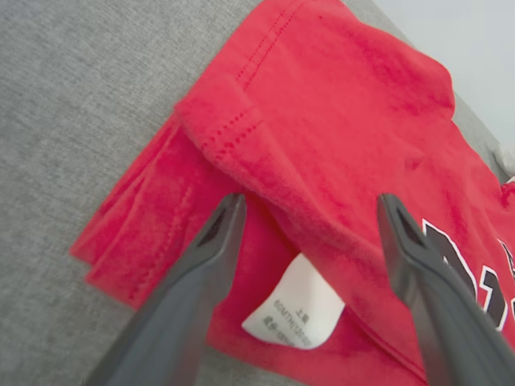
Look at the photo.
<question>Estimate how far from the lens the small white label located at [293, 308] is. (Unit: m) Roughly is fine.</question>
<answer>0.10m.</answer>
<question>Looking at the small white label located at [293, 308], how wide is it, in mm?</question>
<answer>23mm.</answer>
